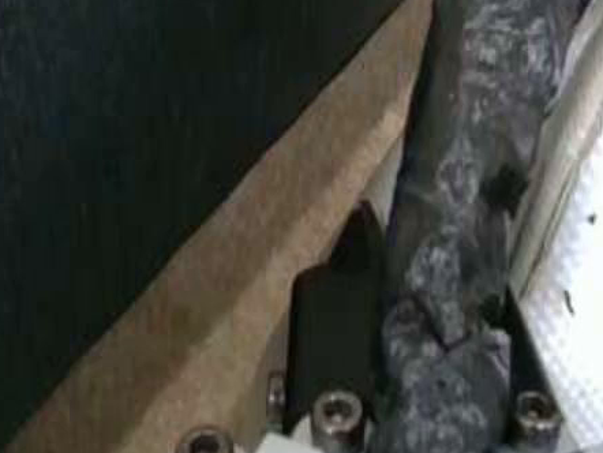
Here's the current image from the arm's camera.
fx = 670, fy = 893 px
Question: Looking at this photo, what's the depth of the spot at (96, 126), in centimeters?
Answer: It's roughly 16.4 cm from the lens.

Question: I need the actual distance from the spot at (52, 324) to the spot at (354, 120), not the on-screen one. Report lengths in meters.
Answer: Roughly 0.357 m in a straight line.

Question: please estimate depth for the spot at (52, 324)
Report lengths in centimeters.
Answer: Around 19.4 cm.

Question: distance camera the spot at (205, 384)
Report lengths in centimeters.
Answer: That's 40.2 cm.

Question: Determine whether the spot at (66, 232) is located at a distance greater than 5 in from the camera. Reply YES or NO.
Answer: YES

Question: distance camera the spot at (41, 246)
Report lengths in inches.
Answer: It's roughly 6.7 in from the lens.

